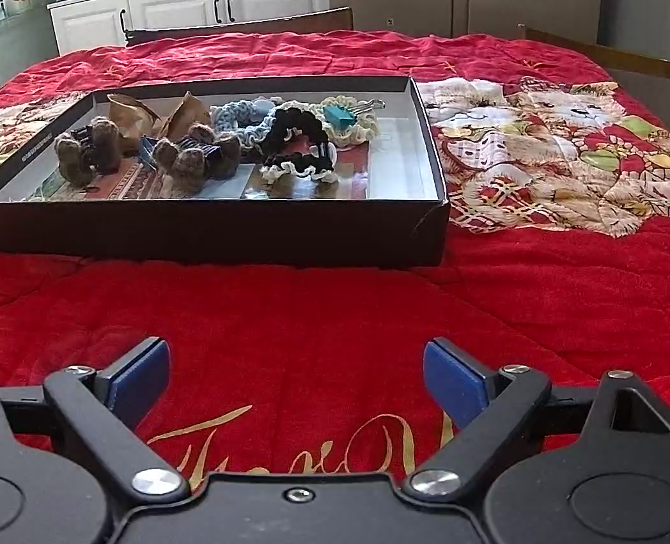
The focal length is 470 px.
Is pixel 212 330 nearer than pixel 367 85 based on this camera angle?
Yes

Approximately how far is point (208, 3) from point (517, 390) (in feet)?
6.566

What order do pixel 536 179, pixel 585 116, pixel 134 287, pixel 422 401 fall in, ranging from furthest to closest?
pixel 585 116 → pixel 536 179 → pixel 134 287 → pixel 422 401

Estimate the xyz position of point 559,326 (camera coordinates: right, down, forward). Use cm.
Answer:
(11.2, 2.9, 21.8)

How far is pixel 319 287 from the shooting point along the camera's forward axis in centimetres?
24.6

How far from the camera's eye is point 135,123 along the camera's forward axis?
0.359m

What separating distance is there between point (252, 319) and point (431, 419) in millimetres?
98

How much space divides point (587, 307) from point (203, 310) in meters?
0.199

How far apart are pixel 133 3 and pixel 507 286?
205.6 cm

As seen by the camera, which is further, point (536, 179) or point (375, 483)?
point (536, 179)

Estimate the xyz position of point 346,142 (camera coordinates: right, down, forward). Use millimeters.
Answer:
(10, -97, 350)

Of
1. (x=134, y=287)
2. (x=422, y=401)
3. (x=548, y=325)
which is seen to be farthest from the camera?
(x=134, y=287)

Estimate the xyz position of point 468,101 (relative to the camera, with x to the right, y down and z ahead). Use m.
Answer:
(0.135, -0.166, 0.441)

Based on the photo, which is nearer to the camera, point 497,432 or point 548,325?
point 497,432

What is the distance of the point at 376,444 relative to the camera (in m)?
0.177

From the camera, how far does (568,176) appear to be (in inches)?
13.12

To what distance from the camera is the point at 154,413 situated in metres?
0.186

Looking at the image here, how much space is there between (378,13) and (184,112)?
122.5 centimetres

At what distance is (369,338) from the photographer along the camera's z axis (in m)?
0.219

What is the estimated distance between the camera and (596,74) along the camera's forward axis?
0.495 metres

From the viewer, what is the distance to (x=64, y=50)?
71.84 inches

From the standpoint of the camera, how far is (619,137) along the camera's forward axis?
0.380 metres

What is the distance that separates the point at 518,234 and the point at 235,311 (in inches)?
6.75
